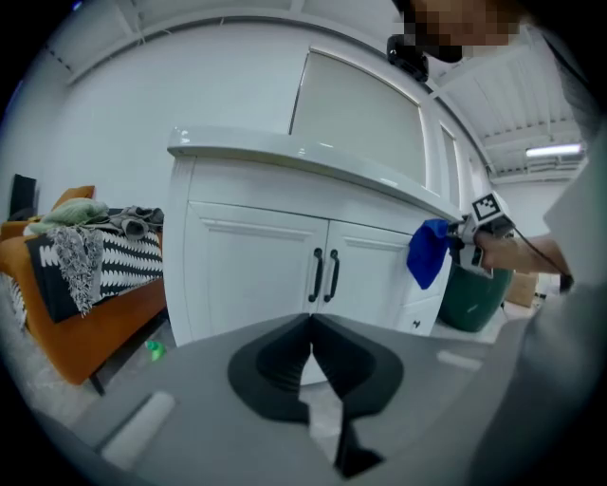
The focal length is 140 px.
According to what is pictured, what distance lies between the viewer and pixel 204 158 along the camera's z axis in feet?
0.73

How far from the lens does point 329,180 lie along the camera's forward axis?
0.29m

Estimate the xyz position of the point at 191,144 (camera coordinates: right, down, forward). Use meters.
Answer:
(-0.203, -0.173, 0.183)

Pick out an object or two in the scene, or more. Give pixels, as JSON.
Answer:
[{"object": "dark green bin", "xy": [472, 296]}]

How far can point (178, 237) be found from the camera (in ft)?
0.74

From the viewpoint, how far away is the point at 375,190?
327 millimetres

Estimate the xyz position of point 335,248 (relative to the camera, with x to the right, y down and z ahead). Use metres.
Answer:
(0.065, 0.012, 0.314)

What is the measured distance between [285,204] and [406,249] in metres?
0.37

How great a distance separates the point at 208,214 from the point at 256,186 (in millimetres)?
107

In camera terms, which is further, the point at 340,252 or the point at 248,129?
the point at 340,252

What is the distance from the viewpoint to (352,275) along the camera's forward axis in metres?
0.34

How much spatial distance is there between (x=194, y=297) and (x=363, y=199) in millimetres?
436

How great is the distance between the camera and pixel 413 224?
0.38 meters

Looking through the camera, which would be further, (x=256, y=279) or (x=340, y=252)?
(x=340, y=252)

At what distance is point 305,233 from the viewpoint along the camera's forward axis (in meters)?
0.30

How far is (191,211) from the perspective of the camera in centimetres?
22.7

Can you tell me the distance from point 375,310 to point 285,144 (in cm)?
46.6

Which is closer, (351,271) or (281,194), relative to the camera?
(281,194)
